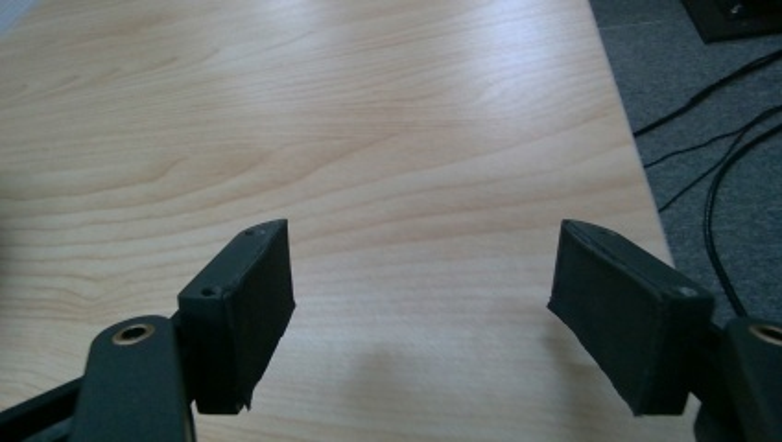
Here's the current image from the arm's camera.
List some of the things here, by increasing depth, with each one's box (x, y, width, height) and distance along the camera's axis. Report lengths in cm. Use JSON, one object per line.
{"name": "black cable", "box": [703, 123, 79, 194], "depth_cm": 69.0}
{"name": "black cable", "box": [633, 50, 149, 88], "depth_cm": 91.8}

